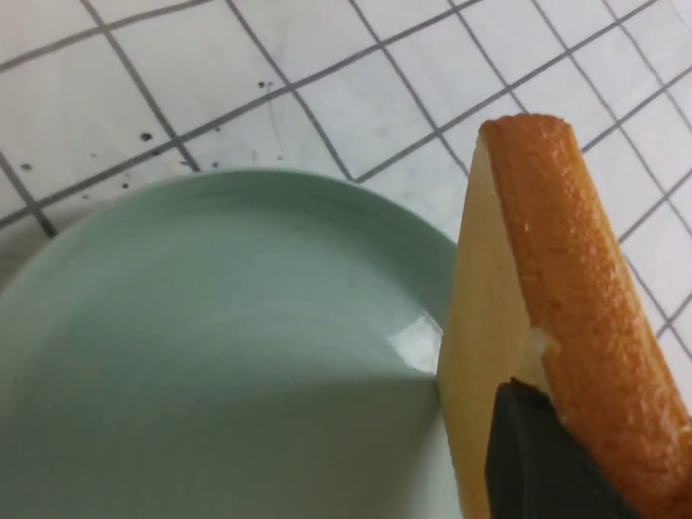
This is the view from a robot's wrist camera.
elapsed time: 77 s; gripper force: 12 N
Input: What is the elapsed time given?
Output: 77 s
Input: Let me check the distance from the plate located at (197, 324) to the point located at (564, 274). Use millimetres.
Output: About 119 mm.
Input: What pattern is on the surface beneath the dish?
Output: It has a grid of dark lines on a white background.
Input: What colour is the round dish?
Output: Pale green
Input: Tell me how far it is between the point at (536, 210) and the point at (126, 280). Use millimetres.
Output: About 120 mm.
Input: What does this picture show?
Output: A close-up of an orange-brown and pale yellow object held in a dark gripper above a round plate on a surface with a grid of dark lines.
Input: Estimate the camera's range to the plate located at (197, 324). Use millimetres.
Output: About 190 mm.
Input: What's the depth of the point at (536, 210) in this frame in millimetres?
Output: About 110 mm.
